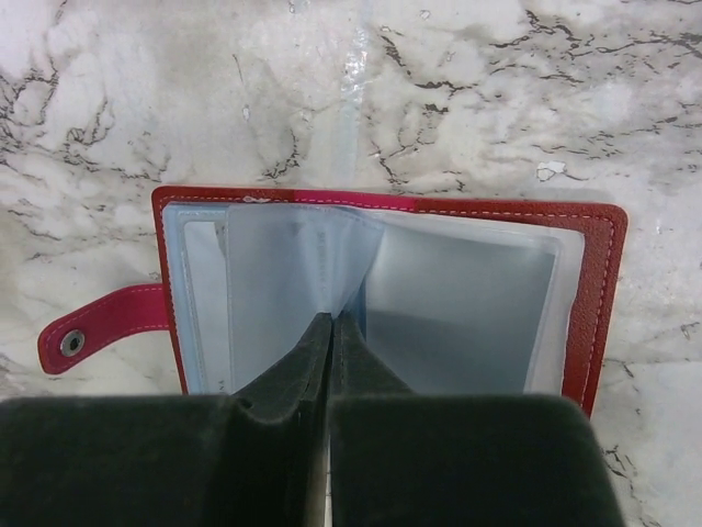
Prompt: Report the depth value at the spot at (414,483). No need to be exact.
Response: 3 cm.

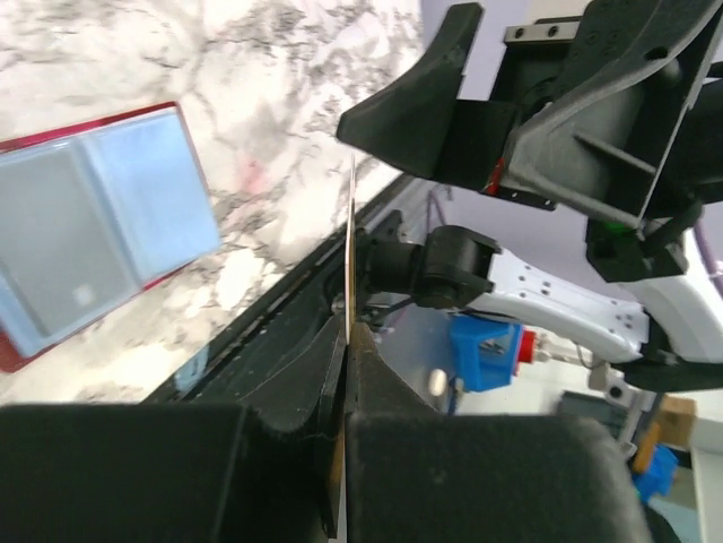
Prompt: Report the depth value at the spot at (281,255). No need to be exact.
Response: 41 cm.

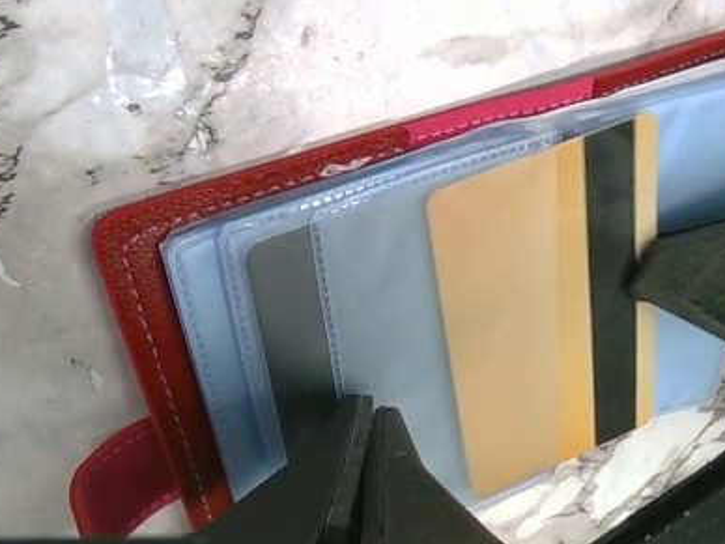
Prompt: Report the depth value at the spot at (376,191). No need to be exact.
Response: 13 cm.

